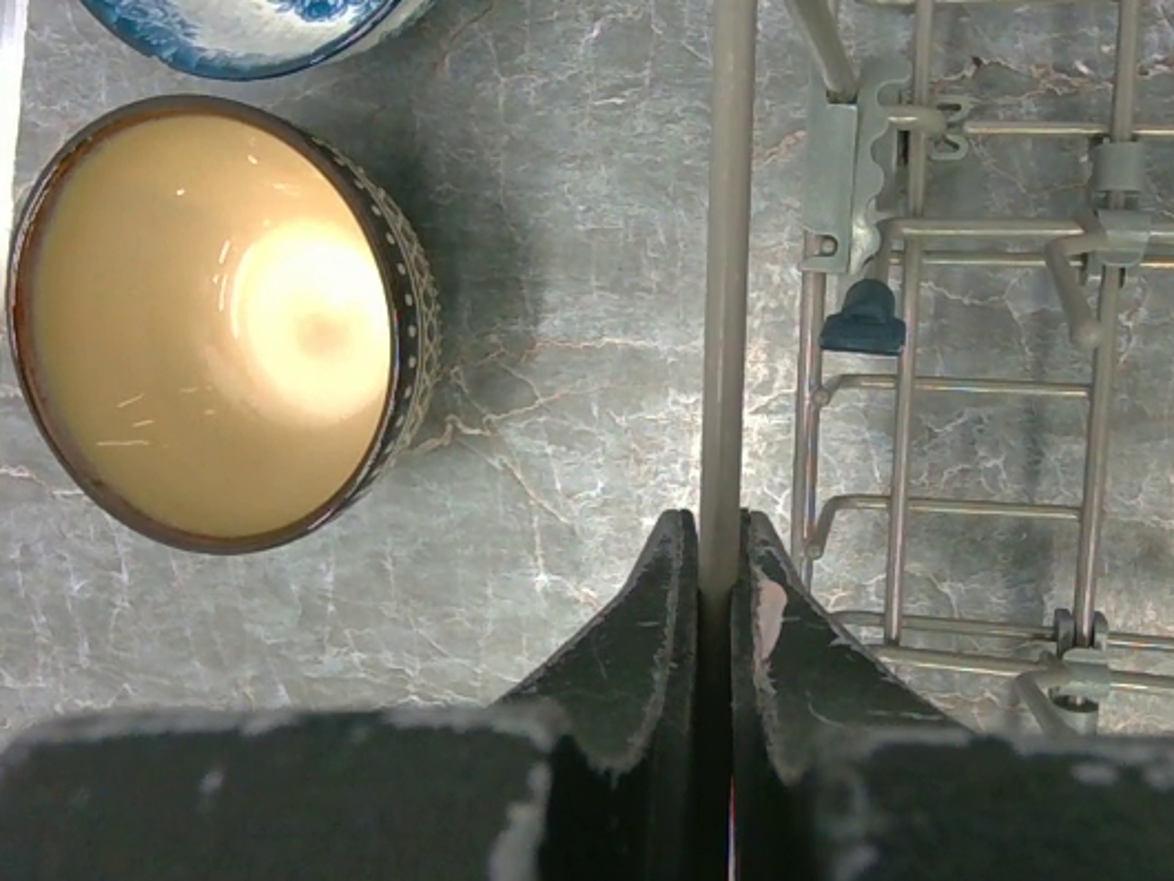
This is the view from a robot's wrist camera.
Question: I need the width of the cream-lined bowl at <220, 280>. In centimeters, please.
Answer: 11.3cm

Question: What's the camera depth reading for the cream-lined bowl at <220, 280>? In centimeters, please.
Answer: 27.2cm

